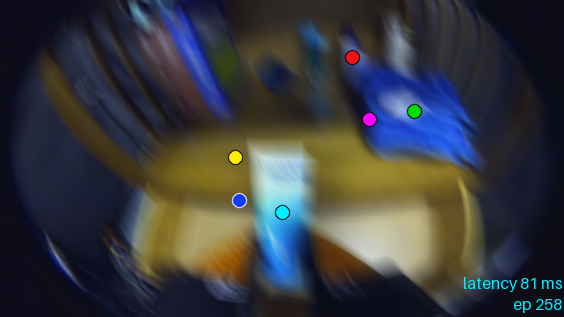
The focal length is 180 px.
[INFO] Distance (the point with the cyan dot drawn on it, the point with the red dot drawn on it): 12.5 in
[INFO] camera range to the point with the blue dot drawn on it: 8.3 in
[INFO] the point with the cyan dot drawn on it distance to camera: 4.6 in
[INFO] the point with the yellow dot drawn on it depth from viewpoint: 10.2 in
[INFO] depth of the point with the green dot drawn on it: 6.8 in
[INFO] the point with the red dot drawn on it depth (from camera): 10.5 in
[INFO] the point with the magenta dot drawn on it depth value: 8.5 in
